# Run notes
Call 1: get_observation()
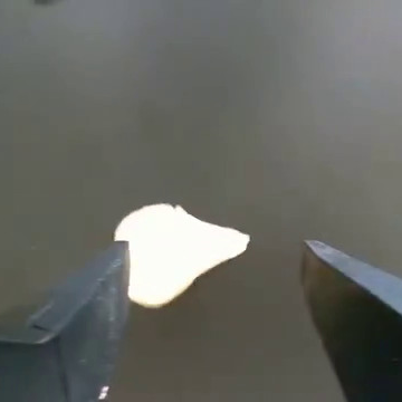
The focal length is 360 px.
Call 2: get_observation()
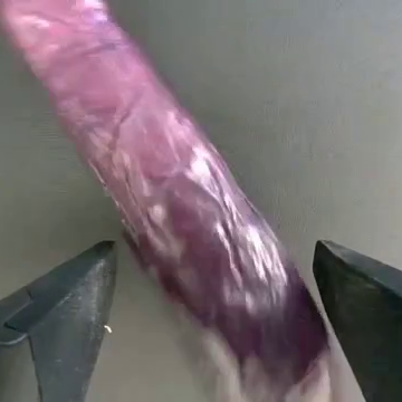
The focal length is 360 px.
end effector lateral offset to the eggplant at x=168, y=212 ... left by 0.6 in
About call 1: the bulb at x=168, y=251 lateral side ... left
